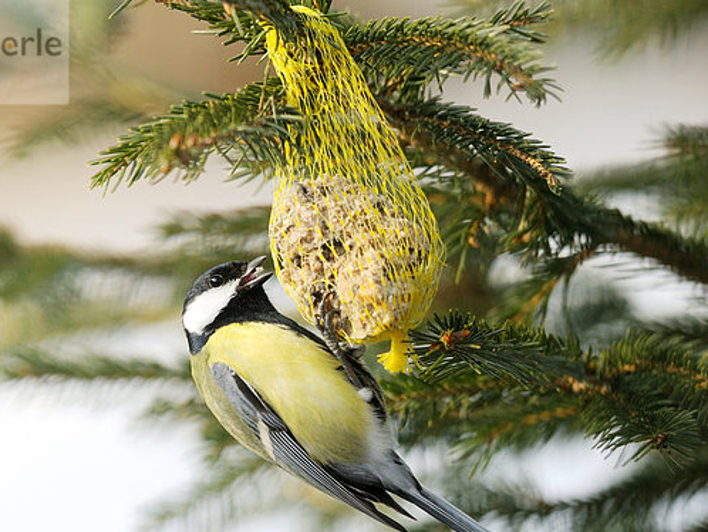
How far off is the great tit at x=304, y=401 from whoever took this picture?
0.438 metres

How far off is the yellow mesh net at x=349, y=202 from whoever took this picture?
0.396 metres

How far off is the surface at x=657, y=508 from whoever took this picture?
0.504 metres

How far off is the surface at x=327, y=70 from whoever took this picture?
0.382 metres

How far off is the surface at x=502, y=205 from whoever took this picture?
0.453 metres

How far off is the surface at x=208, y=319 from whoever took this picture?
0.454 metres

